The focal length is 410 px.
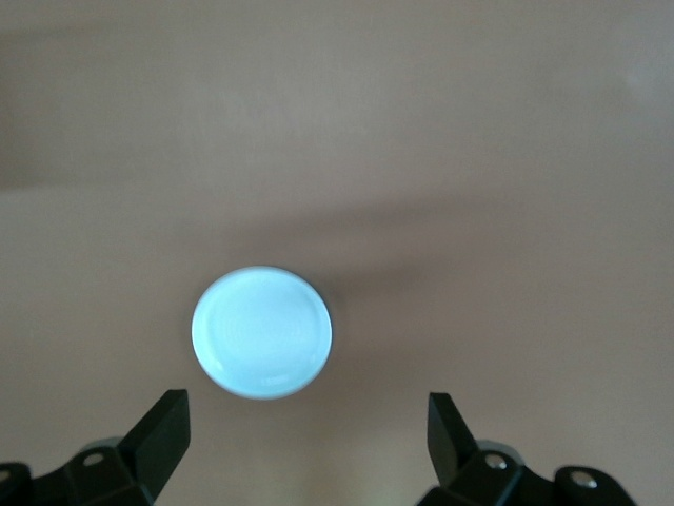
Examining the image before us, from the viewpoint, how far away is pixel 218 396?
22.65 inches

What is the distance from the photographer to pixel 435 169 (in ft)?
1.71

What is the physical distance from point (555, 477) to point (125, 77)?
21.63 inches

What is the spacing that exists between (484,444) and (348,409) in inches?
7.89

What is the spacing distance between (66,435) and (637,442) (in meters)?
0.86

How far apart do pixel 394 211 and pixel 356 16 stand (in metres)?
0.24

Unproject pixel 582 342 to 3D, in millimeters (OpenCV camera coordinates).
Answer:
(355, 128, 590)

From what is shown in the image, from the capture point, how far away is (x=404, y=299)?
55.8 centimetres

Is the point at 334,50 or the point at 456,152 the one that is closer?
the point at 334,50

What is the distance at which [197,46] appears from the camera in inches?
18.56

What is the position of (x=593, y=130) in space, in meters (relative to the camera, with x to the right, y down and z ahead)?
(0.328, -0.161, 0.521)

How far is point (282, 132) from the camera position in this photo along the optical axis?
499 mm

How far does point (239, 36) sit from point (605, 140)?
47.7 centimetres

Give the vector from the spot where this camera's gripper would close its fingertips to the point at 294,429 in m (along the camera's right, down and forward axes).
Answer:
(-0.056, 0.196, 0.430)

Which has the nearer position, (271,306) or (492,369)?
(271,306)

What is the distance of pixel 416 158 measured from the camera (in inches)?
20.32

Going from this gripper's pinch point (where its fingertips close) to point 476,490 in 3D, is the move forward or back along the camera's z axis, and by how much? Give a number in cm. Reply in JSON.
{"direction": "back", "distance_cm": 6.9}

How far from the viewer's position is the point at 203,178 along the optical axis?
506 mm

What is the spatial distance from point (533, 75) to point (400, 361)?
1.349ft

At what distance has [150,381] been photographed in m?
0.56

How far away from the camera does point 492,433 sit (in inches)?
24.22

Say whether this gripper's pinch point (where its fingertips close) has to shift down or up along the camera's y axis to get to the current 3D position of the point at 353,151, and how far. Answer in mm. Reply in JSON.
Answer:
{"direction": "up", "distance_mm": 189}

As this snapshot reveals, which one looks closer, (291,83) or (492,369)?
(291,83)

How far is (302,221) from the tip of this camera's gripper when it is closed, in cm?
37.8

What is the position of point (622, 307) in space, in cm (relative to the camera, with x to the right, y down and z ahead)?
(40.8, 7.6, 58.1)
